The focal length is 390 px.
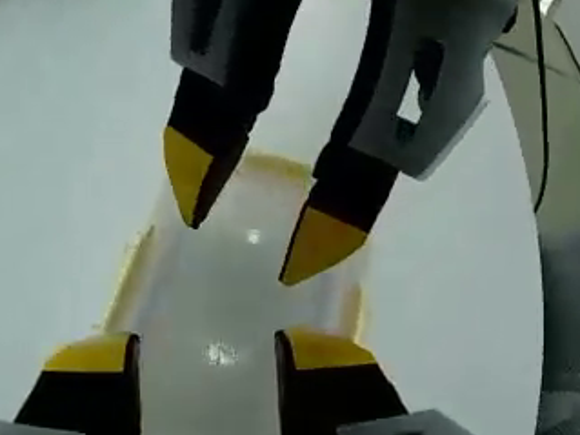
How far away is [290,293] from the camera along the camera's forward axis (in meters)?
0.25

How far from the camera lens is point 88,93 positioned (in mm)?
283

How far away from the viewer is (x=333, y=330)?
24.2 cm

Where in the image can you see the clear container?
[230,330]

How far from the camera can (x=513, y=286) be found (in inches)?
10.93

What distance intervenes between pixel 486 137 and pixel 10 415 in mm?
449

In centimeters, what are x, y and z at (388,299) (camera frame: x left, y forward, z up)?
(-6.9, 25.6, -5.7)

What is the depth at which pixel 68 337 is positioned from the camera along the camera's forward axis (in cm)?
20.5

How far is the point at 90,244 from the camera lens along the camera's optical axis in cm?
23.3

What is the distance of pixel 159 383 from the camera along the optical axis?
0.21m

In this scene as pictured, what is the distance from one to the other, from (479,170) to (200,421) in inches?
11.66

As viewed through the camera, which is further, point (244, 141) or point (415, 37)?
point (244, 141)

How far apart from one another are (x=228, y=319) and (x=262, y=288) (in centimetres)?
3.0

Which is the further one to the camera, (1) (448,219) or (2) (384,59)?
(1) (448,219)

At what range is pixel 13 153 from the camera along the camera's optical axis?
0.25 metres

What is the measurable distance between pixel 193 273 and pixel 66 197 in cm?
10.9

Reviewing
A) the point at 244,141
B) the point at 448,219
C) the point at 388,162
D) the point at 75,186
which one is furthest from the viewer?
the point at 448,219

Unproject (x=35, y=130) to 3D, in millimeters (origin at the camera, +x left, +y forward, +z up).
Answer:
(206, 258, 67)
